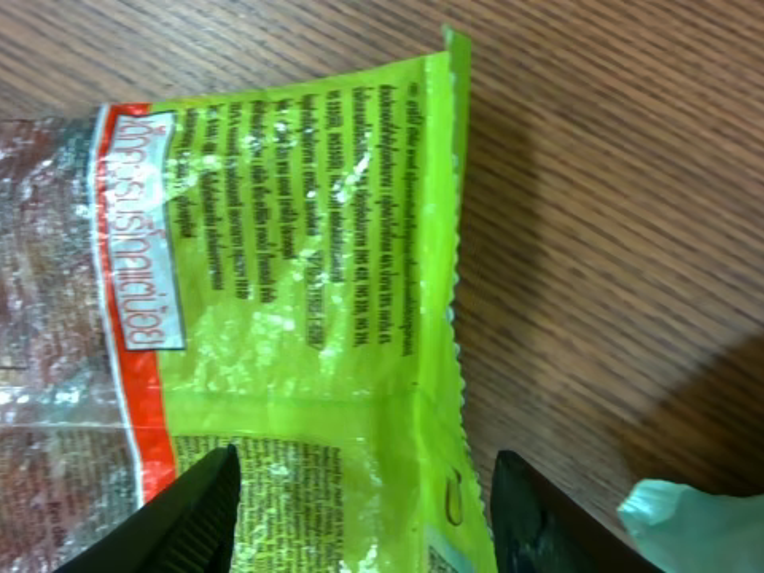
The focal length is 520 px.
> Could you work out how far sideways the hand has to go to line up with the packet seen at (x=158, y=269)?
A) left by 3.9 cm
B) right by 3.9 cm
A)
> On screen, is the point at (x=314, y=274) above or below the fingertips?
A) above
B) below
A)
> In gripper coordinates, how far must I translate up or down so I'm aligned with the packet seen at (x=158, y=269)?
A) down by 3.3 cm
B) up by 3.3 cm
B)
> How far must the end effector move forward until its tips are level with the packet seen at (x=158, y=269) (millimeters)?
17 mm.
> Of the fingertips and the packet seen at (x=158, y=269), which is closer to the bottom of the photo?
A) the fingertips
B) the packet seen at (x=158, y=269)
A)
